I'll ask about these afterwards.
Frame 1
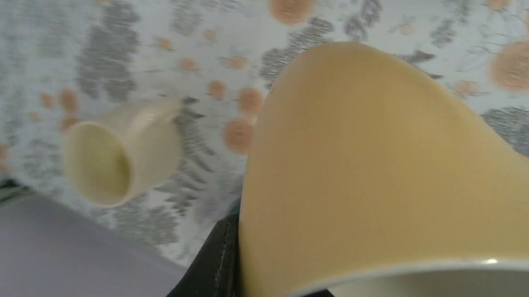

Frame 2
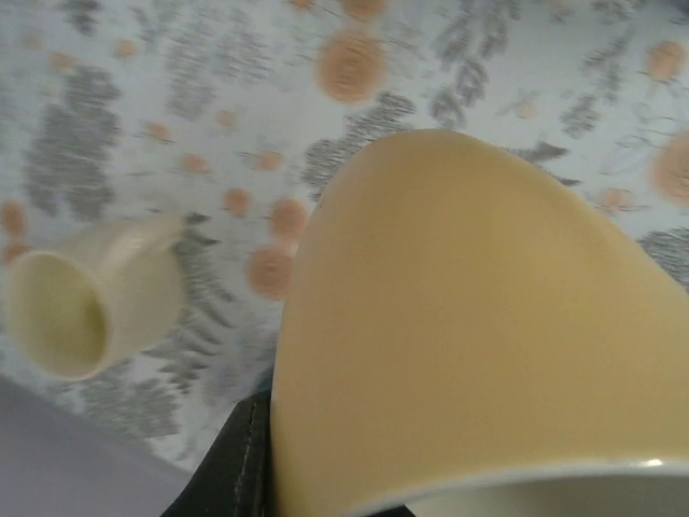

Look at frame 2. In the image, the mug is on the left.
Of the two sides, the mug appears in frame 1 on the left.
